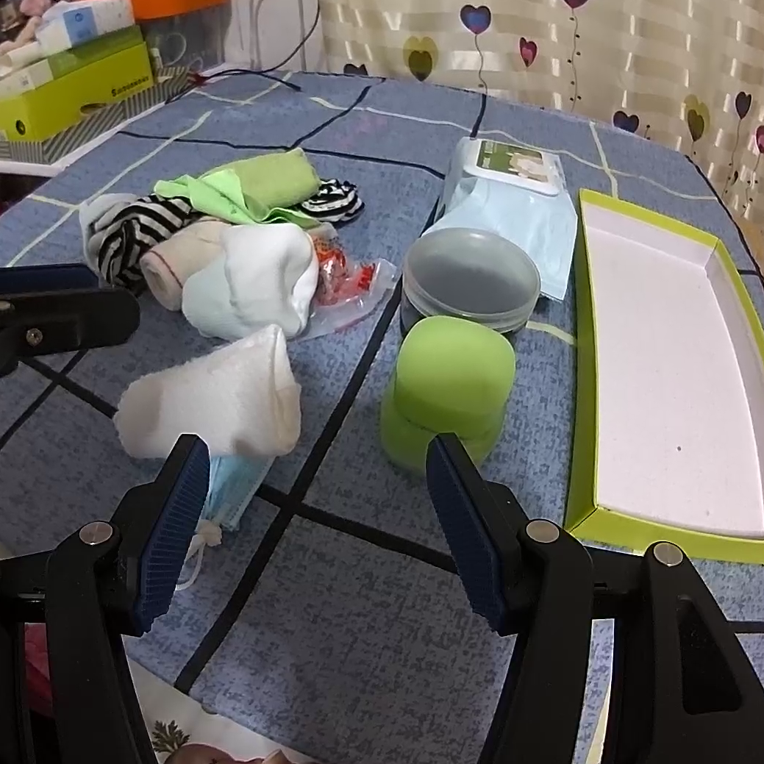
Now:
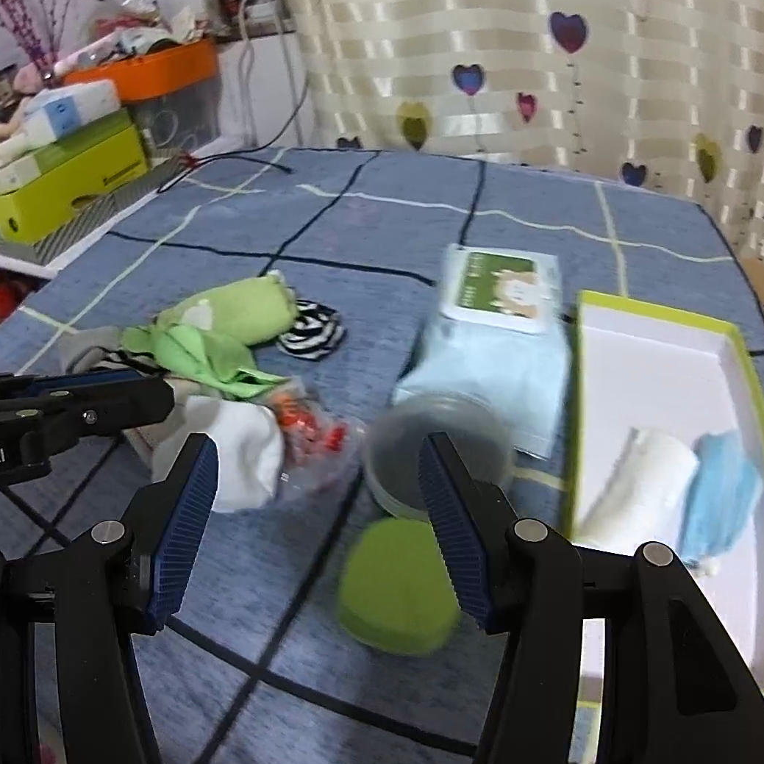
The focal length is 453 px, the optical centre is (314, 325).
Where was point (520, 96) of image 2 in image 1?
[523, 41]
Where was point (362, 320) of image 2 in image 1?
[378, 199]
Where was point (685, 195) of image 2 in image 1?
[674, 148]
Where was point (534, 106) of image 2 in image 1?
[535, 53]
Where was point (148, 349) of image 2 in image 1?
[184, 194]
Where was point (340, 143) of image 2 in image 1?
[348, 69]
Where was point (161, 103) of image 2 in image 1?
[172, 24]
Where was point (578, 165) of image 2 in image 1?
[573, 110]
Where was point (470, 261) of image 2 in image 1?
[484, 144]
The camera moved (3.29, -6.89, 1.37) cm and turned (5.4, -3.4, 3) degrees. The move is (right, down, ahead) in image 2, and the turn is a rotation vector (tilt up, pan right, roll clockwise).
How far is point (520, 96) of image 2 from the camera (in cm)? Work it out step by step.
In image 1: (523, 41)
Lens distortion: too large to triangulate
Estimated depth ≈ 55.5 cm
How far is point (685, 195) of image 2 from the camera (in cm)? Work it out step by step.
In image 1: (674, 148)
Lens distortion: too large to triangulate
Estimated depth ≈ 51.4 cm
